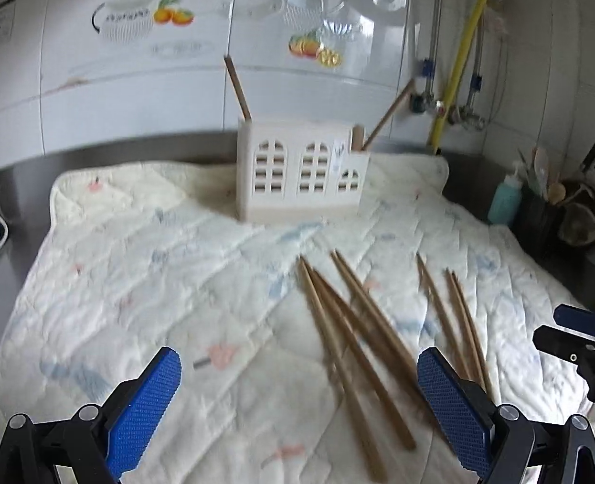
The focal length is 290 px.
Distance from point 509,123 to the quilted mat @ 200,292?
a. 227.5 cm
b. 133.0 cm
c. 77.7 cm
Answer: c
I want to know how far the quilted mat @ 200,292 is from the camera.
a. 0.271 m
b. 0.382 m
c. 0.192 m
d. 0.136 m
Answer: a
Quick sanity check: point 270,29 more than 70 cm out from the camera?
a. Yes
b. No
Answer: b
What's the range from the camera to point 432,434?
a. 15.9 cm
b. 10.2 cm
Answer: a
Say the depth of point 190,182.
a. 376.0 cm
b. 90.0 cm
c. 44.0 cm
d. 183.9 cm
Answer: c
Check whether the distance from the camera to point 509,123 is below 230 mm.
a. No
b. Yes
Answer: a
